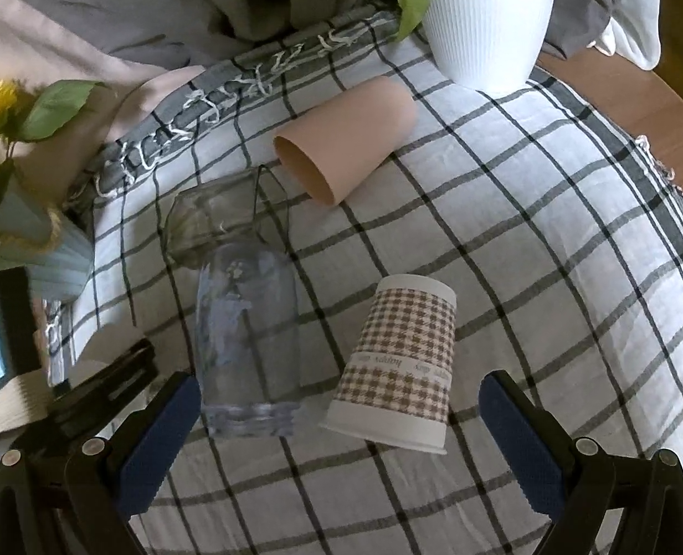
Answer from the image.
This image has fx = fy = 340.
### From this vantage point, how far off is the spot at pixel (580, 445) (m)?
0.06

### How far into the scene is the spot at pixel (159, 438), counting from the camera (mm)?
76

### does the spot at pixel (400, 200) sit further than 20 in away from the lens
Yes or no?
no

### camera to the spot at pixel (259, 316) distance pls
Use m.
0.19

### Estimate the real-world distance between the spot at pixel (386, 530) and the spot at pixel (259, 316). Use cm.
17

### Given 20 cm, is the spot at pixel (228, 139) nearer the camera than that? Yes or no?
no

